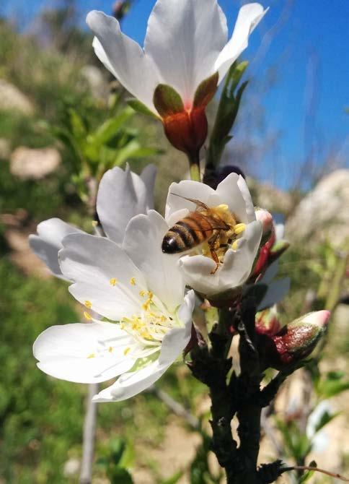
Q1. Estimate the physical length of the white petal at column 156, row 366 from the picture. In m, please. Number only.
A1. 0.020

